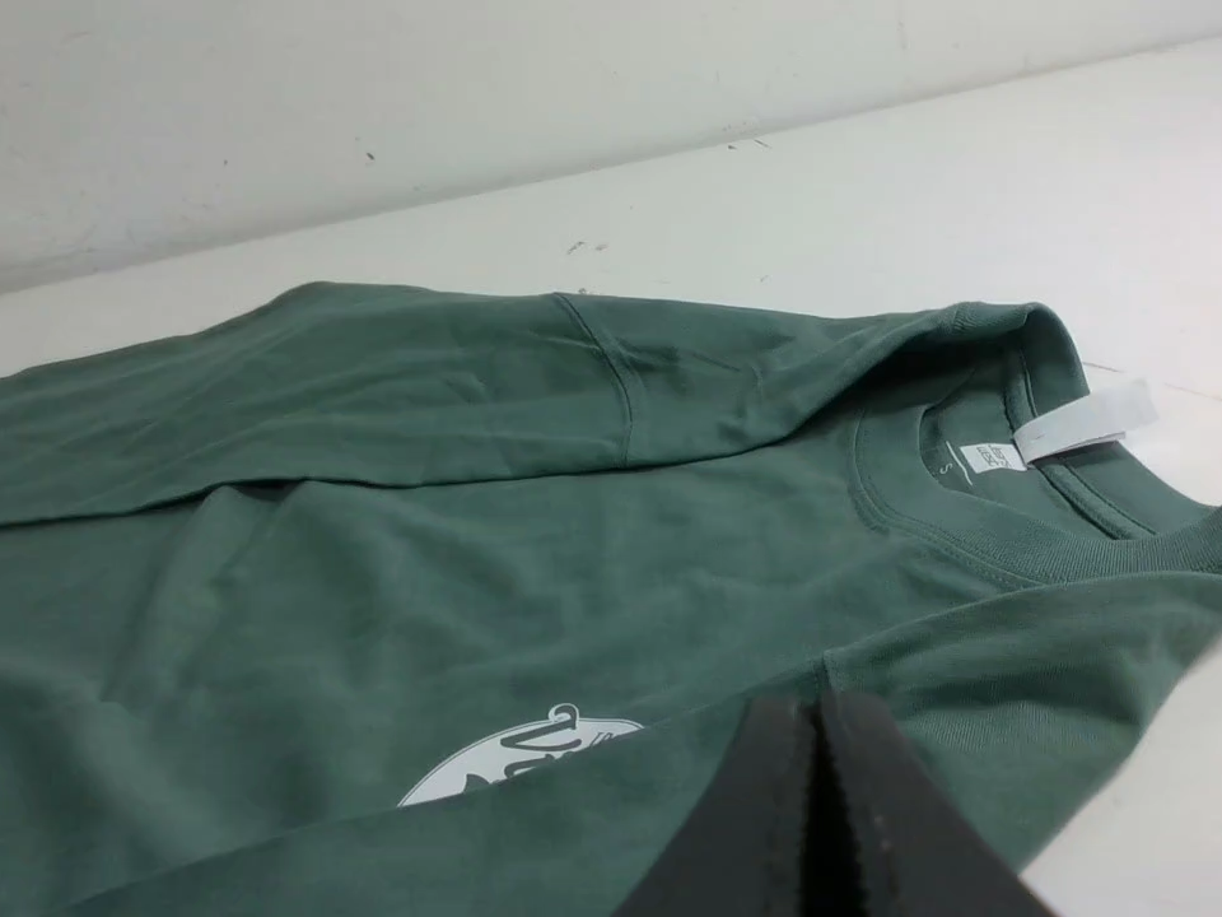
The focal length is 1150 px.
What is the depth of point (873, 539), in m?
0.38
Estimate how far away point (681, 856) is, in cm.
8.4
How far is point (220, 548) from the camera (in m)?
0.43
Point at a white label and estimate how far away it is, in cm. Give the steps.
Position in the image: (1111, 412)
Edges: (1018, 448), (1150, 399)
Span in pixels = √((1150 − 1018)² + (448 − 399)²) = 141 px
Real span ≈ 5.2 cm
Distance from the camera = focal length × real span / span in pixels = 1150 × 5.2 / 141 = 42.4 cm
